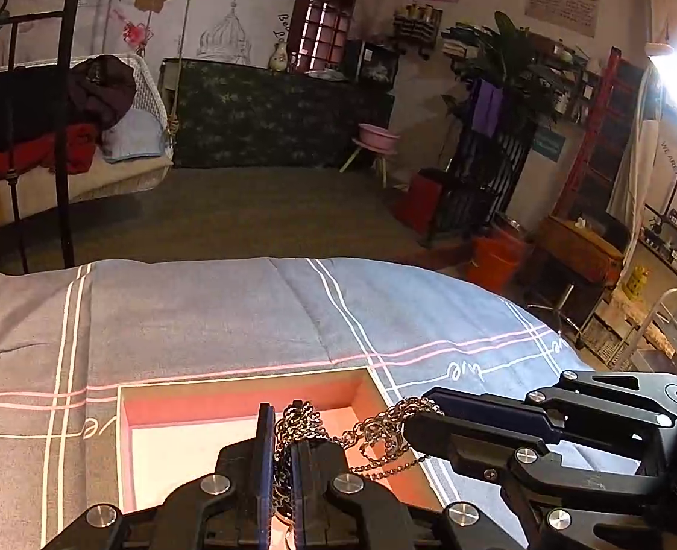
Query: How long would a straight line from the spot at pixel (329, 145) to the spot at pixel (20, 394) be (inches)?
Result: approx. 112.6 in
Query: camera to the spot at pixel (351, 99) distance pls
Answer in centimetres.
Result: approx. 275.9 cm
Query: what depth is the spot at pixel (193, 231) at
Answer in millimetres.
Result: approx. 1551 mm
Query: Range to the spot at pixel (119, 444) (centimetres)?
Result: approx. 17.4 cm
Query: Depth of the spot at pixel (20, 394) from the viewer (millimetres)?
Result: approx. 218 mm
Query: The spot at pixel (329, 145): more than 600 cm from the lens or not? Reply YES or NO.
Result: NO
